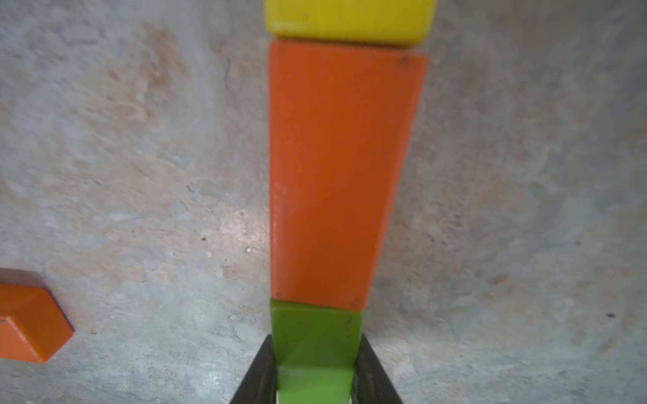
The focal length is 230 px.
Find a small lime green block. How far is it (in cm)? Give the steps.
Pixel: (315, 334)
Opposite edges: (274, 351), (355, 359)
Span in pixels = sqrt((355 - 274)^2 + (359 - 351)^2) = 81 px
True span ≈ 2.8 cm
Depth = focal length * true span / span in pixels = 230 * 2.8 / 81 = 8.0 cm
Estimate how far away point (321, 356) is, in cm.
7.7
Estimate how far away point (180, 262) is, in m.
0.09
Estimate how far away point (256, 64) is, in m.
0.06
